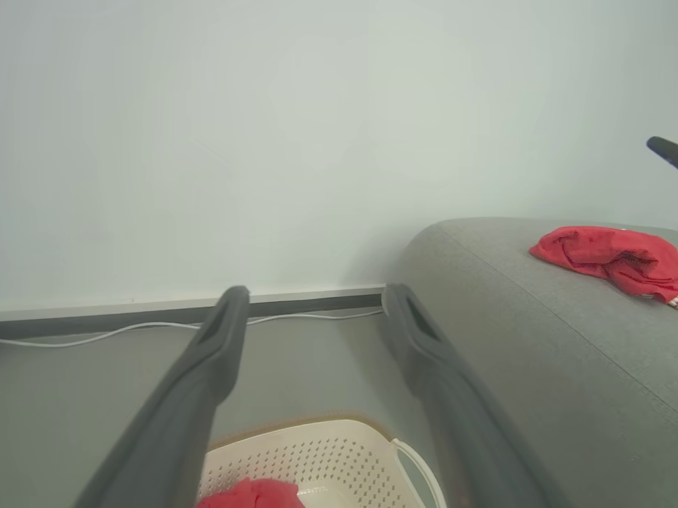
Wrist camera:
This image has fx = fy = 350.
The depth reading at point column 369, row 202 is 76.2cm.
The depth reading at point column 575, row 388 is 42.9cm.
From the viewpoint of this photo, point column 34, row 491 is 41.4cm away.
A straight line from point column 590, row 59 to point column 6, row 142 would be 107.7cm long.
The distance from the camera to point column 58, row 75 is 43.4cm.
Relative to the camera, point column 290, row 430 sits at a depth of 44.1cm.
